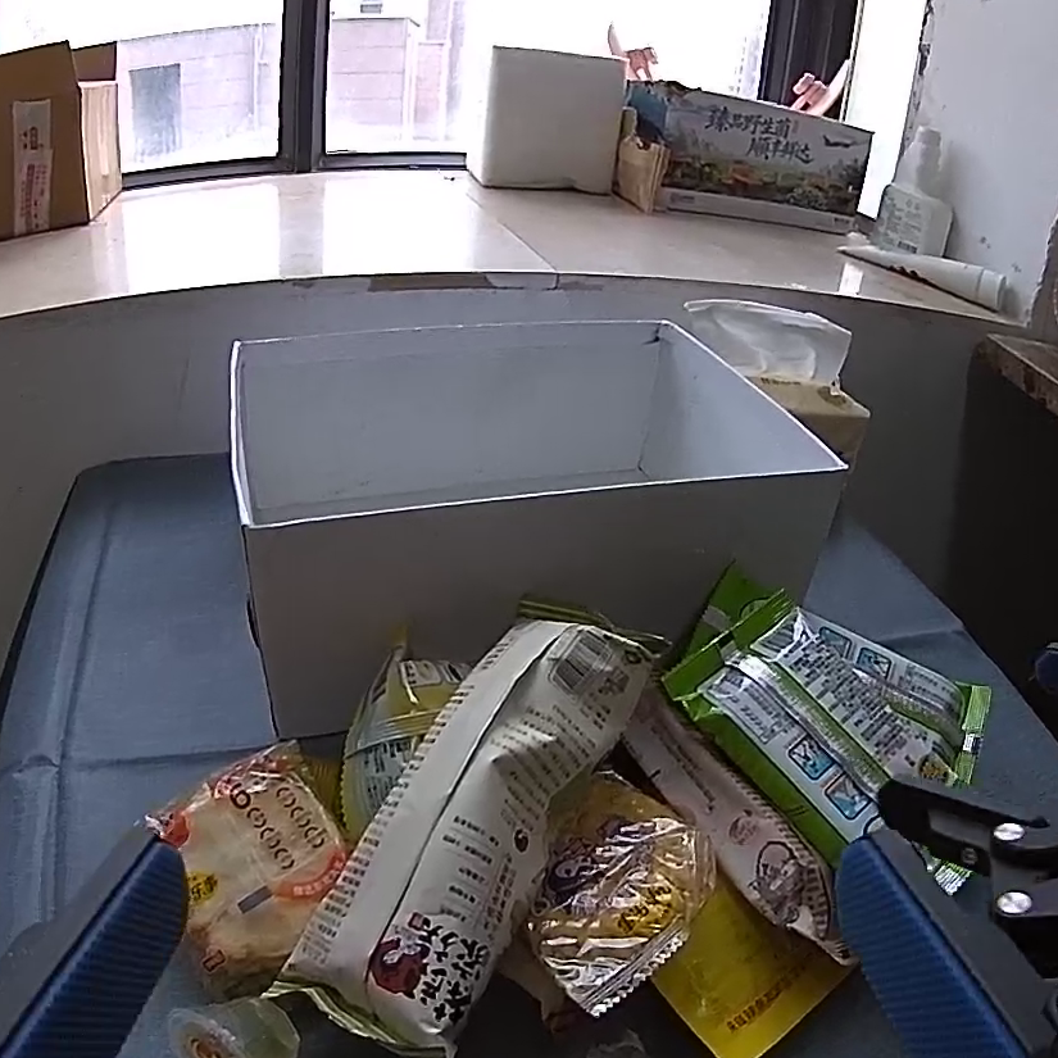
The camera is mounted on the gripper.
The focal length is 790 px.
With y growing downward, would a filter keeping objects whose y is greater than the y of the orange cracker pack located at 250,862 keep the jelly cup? yes
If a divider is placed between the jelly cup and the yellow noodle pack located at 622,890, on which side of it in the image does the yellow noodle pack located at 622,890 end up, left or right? right
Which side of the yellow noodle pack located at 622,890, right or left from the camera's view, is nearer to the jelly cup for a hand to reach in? left
